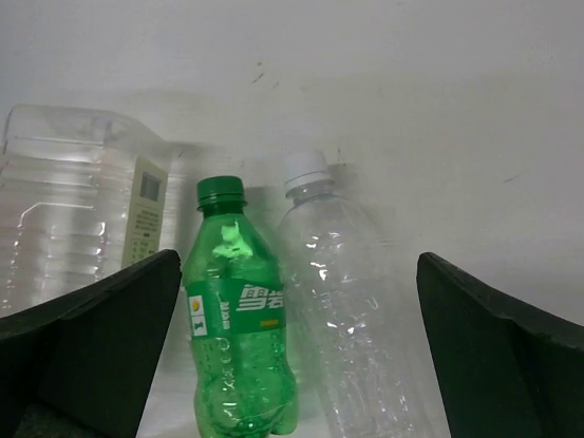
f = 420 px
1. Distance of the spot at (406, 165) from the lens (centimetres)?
It's about 29.5 cm away.
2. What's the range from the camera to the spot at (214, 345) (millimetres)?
Approximately 235 mm.
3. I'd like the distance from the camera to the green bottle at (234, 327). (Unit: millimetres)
233 mm.
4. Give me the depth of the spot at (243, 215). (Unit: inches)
Estimated at 10.5 in.
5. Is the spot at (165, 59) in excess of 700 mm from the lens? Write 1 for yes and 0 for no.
0
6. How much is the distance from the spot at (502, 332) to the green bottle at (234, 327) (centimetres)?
Around 17.3 cm, point to point.
